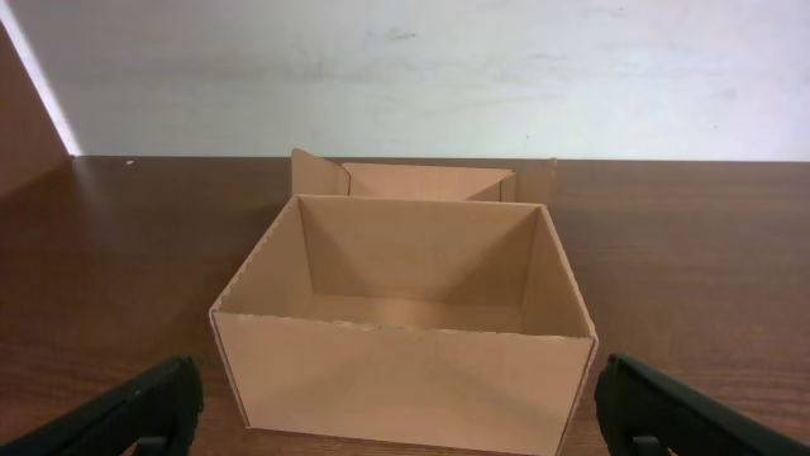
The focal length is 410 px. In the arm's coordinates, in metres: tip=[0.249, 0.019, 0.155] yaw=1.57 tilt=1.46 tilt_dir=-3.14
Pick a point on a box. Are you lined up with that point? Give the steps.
Box: at (405, 369)
Going straight down, the gripper lands: below the picture
Gap right in the picture: about -0.001 m
Gap up in the picture: about 0.081 m
Picture right, in the arm's axes = (cos(yaw), sin(yaw)) = (cos(1.57), sin(1.57)) = (0.001, 1.000)
Picture up, in the arm's axes = (-sin(yaw), cos(yaw)) = (-1.000, 0.001)
Move = gap right * picture right + gap up * picture up = -0.001 * (0.001, 1.000) + 0.081 * (-1.000, 0.001) = (-0.081, -0.001) m
Target = tip + move = (0.249, 0.019) + (-0.081, -0.001) = (0.168, 0.018) m
Distance to move = sqrt((-0.081)^2 + (-0.001)^2) = 0.081 m
Lined up (within 0.02 m)? 0.081 >= 0.02, so no
